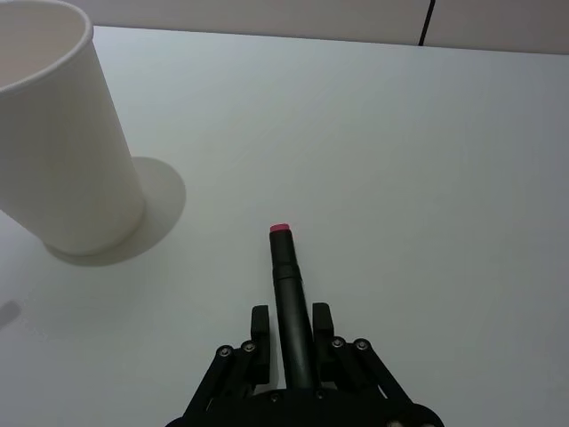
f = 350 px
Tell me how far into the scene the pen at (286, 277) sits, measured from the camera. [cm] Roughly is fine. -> 18
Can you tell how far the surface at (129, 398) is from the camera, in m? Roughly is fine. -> 0.19
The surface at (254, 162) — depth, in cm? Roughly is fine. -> 30
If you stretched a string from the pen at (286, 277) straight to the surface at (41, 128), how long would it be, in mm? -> 129
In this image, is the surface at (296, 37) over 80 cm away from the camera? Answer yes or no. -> No
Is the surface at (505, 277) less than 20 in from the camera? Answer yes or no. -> Yes
